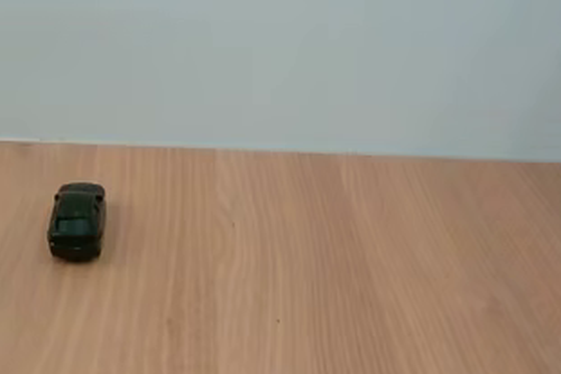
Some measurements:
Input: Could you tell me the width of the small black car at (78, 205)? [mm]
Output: 27
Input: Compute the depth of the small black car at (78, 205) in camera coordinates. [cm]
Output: 37.9
